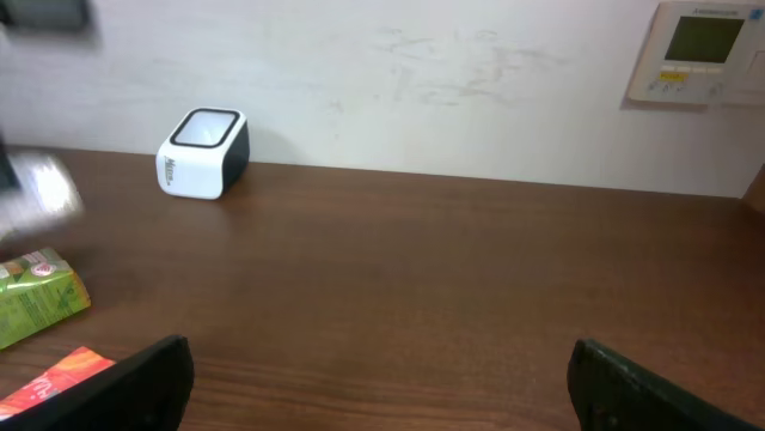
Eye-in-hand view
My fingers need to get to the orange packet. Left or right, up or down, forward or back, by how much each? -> 7.6 inches left, 4.8 inches down and 4.5 inches forward in the hand's frame.
